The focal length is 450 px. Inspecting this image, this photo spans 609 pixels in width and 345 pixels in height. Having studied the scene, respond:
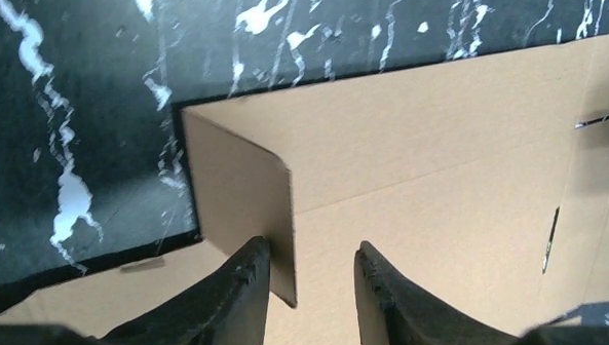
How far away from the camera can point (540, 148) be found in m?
0.280

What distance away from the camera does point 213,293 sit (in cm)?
9.3

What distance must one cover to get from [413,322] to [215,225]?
0.119 metres

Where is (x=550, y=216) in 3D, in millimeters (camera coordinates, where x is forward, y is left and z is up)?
(315, -179, -32)

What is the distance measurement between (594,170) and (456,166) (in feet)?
0.466

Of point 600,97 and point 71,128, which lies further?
point 600,97

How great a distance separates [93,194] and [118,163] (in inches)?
0.58

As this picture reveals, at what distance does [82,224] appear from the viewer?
0.170 m

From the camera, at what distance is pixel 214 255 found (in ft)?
0.654

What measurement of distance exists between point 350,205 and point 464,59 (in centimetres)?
9.5

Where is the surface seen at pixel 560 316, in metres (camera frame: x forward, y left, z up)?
(0.381, -0.228, -0.129)

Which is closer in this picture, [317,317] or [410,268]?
[317,317]

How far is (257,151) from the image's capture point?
0.144 m

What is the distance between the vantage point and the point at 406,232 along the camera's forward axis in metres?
0.252

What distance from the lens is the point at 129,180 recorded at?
0.564ft

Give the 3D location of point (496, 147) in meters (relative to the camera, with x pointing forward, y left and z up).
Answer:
(0.261, -0.114, 0.015)

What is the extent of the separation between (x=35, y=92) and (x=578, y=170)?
12.89 inches

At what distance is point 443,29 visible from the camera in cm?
21.4

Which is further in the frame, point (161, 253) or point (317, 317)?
point (317, 317)

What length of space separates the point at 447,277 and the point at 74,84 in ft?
0.778

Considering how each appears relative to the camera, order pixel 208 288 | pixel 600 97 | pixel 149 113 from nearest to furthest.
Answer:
pixel 208 288, pixel 149 113, pixel 600 97

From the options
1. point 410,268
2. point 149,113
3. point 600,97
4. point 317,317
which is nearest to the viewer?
point 149,113

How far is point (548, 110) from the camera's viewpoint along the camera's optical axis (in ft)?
0.888
